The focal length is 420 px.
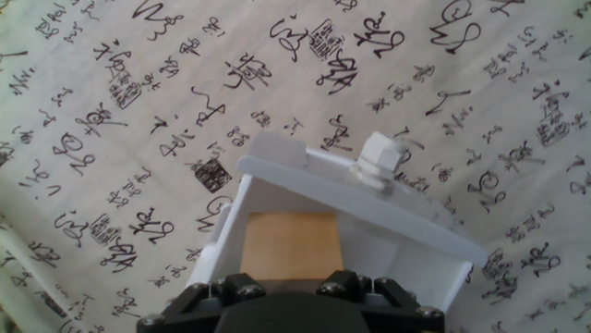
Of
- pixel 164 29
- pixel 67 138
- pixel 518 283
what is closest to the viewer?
pixel 164 29

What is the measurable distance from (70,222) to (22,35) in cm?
18.7

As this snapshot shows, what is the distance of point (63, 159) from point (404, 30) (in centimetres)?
35.5

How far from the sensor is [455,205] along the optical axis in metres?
0.431

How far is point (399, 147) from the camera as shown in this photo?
0.255m

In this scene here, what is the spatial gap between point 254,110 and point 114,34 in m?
0.145

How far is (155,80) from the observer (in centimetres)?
40.0

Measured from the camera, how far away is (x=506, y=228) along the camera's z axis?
17.26 inches

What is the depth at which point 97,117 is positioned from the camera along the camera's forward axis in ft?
1.343

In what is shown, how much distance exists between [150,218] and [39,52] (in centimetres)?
18.9

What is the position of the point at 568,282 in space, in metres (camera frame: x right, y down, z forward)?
(0.293, 0.130, 0.454)

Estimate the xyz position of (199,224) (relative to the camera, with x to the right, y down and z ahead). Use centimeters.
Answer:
(-10.3, 6.5, 43.7)

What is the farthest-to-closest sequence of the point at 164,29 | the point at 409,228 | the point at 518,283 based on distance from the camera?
the point at 518,283 → the point at 164,29 → the point at 409,228

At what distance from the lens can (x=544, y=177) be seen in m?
0.425

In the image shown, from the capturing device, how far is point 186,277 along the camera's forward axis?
45.2cm

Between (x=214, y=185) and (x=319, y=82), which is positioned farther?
(x=214, y=185)

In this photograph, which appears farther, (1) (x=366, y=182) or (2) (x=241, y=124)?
(2) (x=241, y=124)

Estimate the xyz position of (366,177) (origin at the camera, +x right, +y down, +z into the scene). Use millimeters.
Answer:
(42, 9, 260)

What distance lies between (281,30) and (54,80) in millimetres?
221

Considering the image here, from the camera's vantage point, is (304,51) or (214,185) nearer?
(304,51)

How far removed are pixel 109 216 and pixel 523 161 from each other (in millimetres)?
426

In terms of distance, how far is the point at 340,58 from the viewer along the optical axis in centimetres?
39.6

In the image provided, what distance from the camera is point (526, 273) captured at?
1.480 feet
